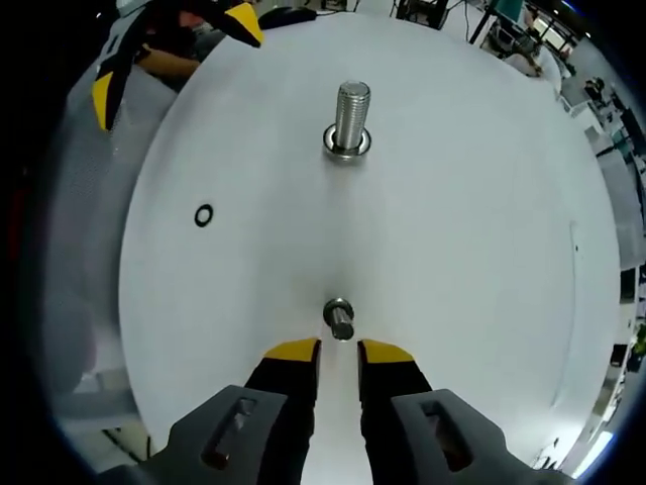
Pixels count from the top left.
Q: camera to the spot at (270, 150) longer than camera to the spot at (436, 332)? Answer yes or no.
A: Yes
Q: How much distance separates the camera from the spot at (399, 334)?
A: Around 136 mm
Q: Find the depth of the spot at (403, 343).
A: Around 135 mm
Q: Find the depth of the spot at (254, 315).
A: Around 136 mm
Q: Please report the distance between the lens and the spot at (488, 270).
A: Around 145 mm
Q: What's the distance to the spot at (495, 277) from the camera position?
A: Around 144 mm
